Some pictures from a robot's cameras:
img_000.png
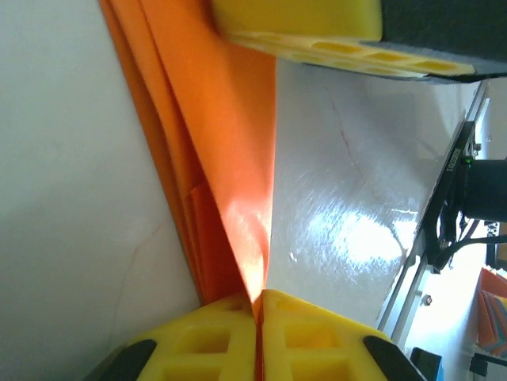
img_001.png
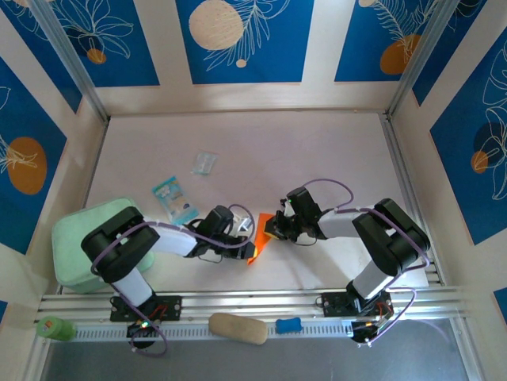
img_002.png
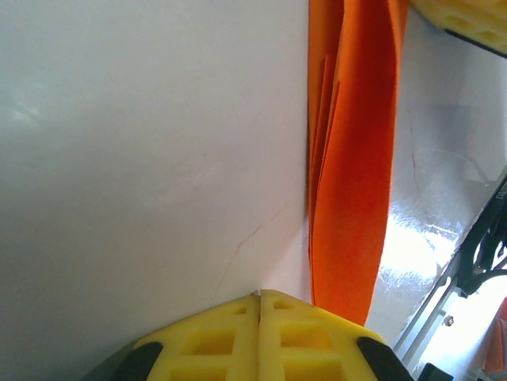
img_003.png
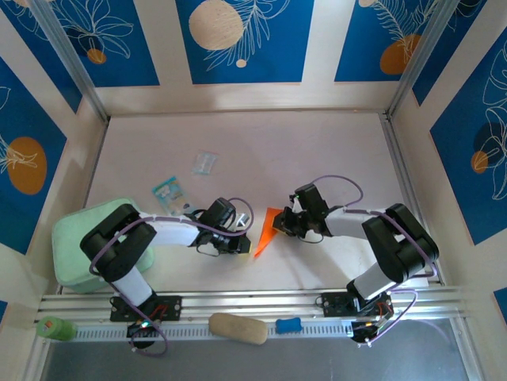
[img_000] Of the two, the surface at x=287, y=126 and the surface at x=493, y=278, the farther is the surface at x=493, y=278.
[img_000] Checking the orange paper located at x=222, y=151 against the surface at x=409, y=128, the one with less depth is the orange paper located at x=222, y=151.
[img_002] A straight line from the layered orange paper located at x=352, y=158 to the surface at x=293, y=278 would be 0.043 meters long.
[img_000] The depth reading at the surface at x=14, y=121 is 0.052 meters.
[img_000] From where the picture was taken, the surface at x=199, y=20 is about 0.071 meters away.
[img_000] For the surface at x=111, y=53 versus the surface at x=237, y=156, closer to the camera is the surface at x=111, y=53.
